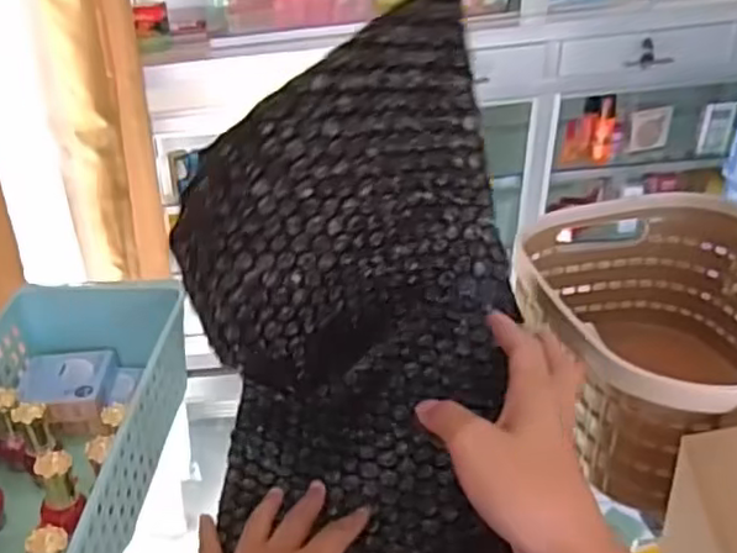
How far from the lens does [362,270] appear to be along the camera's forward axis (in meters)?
0.487

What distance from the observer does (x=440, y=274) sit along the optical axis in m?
0.534

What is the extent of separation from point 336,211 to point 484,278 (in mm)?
133

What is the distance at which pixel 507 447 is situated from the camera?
34.3cm

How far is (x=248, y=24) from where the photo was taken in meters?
1.846

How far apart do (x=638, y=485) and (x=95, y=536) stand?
0.304 m

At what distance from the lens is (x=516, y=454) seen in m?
0.340

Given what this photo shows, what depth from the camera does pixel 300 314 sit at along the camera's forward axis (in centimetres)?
47.0

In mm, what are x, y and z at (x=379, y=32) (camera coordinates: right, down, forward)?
(0, -121, 423)

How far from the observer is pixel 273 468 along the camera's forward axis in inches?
19.39

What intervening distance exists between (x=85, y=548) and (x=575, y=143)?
172.9 cm

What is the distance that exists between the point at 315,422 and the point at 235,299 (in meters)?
0.134

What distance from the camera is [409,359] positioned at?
1.741ft

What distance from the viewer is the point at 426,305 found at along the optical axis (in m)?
0.538

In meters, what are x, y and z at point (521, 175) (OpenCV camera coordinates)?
(0.314, -0.206, 1.849)

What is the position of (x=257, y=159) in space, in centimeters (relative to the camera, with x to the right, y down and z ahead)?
(-6.0, -5.8, 40.5)
